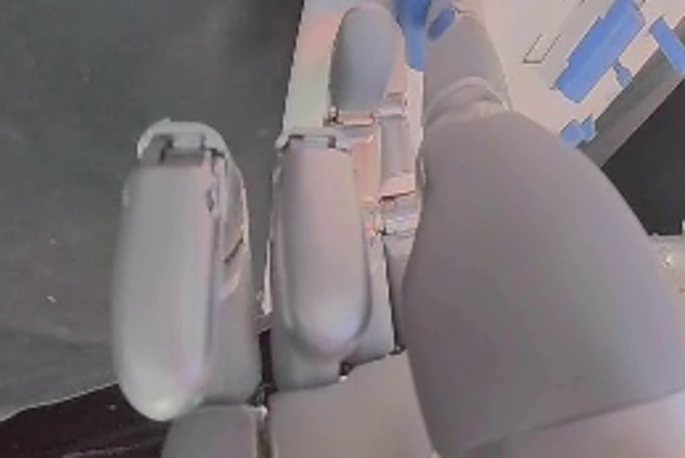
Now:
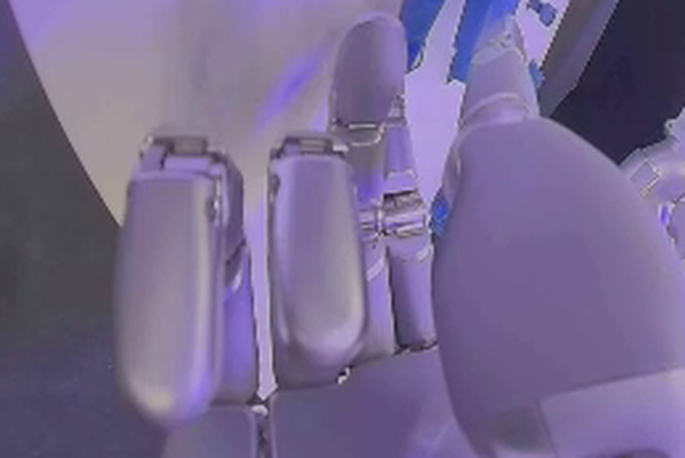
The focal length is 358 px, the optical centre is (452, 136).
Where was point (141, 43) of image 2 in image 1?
out of view
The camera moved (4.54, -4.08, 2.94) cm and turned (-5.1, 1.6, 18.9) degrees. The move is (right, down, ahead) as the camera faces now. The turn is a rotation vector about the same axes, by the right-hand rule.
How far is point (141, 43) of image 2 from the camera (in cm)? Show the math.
Same point in image 1: out of view, so can't triangulate
Depth ≈ 7.0 cm
